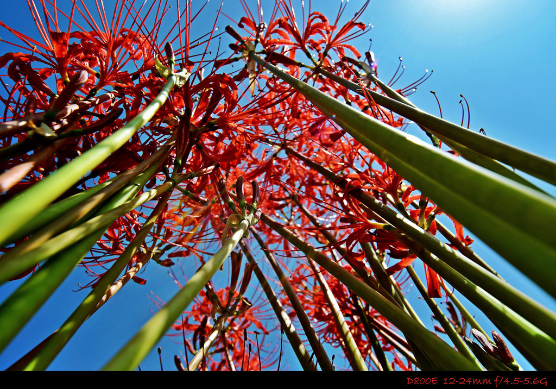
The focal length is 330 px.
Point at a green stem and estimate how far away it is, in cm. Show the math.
Location: (383, 307)
Edges: (262, 215), (476, 369)
Size in pixels = √((476 - 262)² + (369 - 215)²) = 264 px
Actual size ≈ 20.0 cm
Distance from the camera = focal length · actual size / size in pixels = 330 · 20.0 / 264 = 25.0 cm
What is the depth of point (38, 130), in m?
0.244
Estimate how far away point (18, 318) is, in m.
0.177
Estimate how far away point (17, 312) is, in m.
0.178
